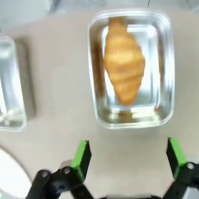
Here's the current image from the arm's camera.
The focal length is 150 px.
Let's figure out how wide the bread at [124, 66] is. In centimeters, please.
About 6.5 cm.
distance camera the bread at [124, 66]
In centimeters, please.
About 22.5 cm.
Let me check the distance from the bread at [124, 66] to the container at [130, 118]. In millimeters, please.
About 95 mm.
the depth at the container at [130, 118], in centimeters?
About 26.8 cm.
